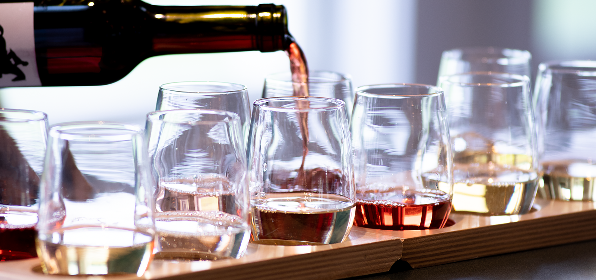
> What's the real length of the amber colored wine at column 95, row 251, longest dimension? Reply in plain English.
The physical length of the amber colored wine at column 95, row 251 comes to roughly 6.7 cm.
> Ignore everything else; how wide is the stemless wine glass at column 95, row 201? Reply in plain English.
To grasp the stemless wine glass at column 95, row 201, the gripper must open about 6.4 cm.
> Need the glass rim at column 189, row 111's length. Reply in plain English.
Measured end to end, the glass rim at column 189, row 111 is approximately 5.8 cm.
